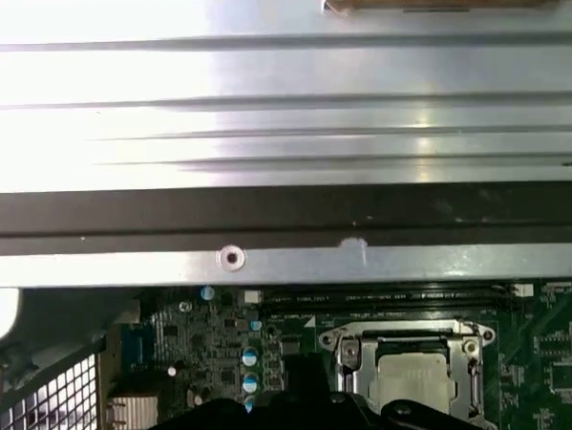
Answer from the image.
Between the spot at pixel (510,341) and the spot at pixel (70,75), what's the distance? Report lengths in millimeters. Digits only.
319
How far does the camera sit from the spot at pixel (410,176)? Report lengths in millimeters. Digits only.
254
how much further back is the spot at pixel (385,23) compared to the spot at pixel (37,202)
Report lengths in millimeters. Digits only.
179
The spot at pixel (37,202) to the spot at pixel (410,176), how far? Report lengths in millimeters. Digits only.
226
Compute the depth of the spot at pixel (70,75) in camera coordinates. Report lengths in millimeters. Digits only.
245
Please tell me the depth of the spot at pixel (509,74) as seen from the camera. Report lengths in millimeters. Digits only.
253
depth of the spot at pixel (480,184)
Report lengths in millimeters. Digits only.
72
